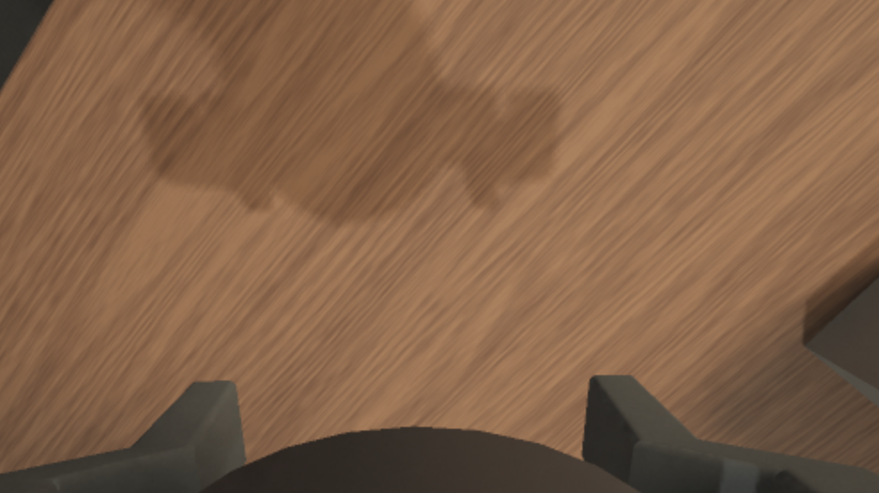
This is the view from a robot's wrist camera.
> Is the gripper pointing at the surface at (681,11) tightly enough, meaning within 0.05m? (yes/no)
no
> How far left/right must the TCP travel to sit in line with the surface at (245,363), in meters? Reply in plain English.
It's 0.068m left.
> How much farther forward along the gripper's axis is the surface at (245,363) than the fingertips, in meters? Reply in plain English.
It's 0.098m.
